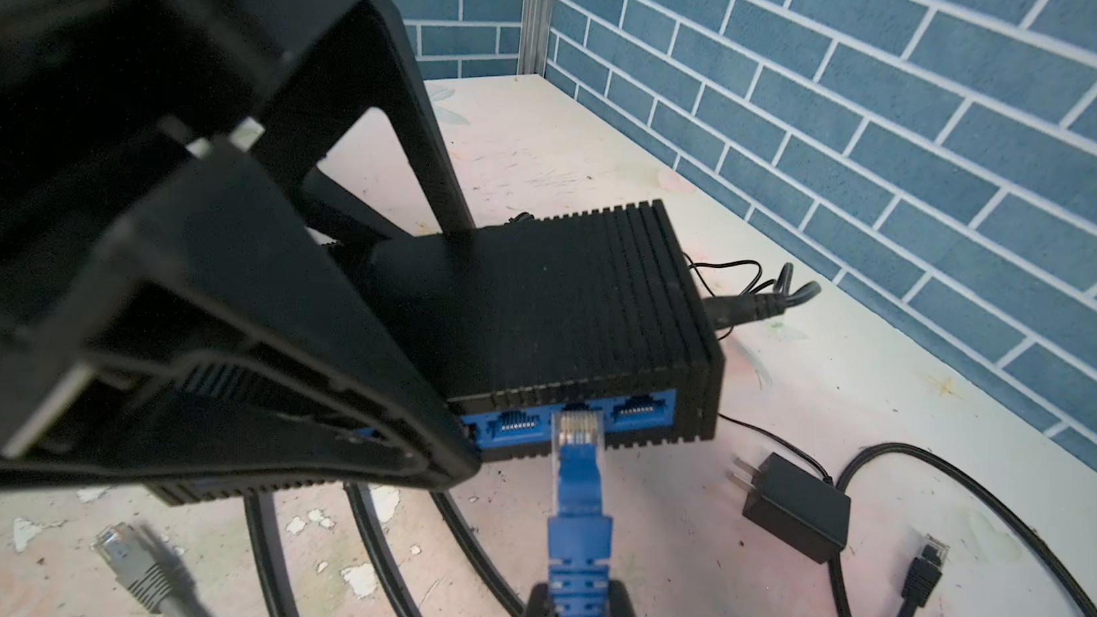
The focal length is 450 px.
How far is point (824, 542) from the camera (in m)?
0.245
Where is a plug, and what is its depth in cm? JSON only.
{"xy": [580, 458], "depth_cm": 9.9}
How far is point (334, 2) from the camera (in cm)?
8.8
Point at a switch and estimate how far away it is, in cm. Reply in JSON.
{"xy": [547, 307], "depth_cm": 11.0}
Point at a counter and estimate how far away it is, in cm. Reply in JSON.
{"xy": [821, 383], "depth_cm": 36.2}
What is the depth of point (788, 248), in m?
0.524
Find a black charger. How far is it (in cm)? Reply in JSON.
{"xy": [795, 518], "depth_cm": 24.7}
